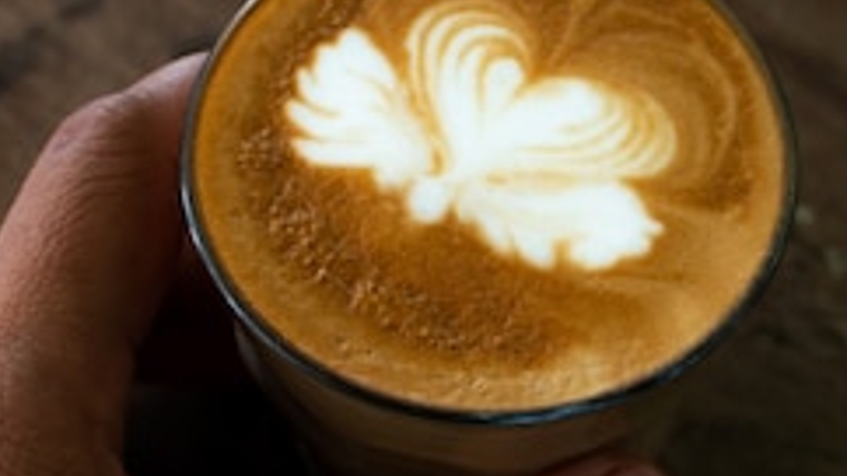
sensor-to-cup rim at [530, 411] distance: 32.9 cm
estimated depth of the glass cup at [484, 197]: 35.9 cm
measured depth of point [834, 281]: 42.0 cm
